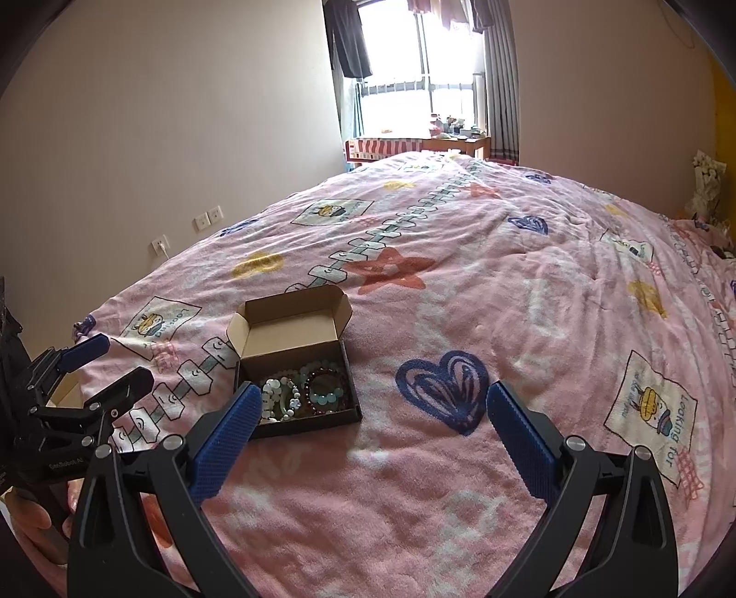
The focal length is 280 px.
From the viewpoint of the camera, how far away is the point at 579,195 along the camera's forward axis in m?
0.85

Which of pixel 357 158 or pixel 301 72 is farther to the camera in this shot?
pixel 357 158

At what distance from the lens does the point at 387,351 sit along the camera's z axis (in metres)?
0.39

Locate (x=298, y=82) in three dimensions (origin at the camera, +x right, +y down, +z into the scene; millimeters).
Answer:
(-513, -1563, 1504)

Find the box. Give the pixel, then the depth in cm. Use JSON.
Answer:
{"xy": [352, 405], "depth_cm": 31.7}

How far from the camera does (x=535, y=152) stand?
4.801ft

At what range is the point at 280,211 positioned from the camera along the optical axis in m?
0.83

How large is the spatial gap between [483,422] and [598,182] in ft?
6.09

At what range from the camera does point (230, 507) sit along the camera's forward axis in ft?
0.73

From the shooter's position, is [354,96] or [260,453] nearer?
[260,453]

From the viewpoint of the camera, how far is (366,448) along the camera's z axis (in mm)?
289

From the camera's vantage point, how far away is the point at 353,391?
0.31 m

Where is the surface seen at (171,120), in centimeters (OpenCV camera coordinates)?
(-109.2, -100.2, 100.9)

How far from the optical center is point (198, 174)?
4.261 feet

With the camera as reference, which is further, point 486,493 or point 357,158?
point 357,158

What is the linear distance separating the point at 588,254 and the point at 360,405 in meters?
0.62

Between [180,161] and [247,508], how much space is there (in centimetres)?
167.5

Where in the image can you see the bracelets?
(299,391)

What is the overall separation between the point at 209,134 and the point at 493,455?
185.9 cm
